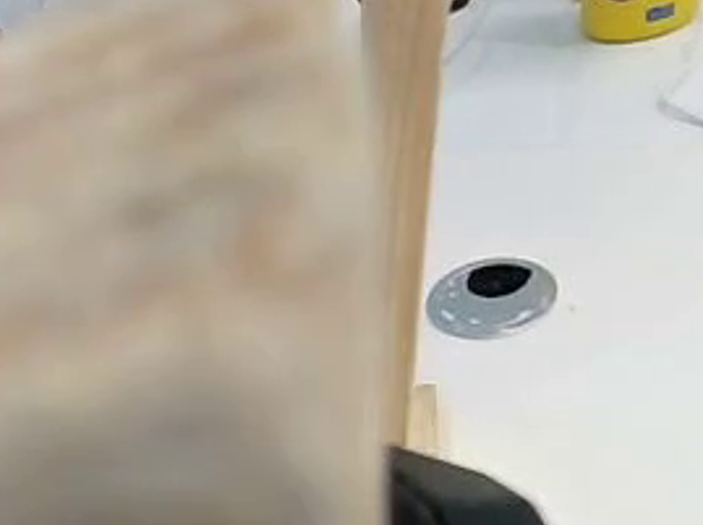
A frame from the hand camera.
Q: For this image, determine the depth of the spot at <573, 58>. No need to be exact.
A: 23 inches
Q: Is the spot at <693, 523> further away from the camera than the spot at <584, 278>?
A: no
Q: Is it the spot at <620, 92> or the spot at <578, 291> that's closer to the camera?
A: the spot at <578, 291>
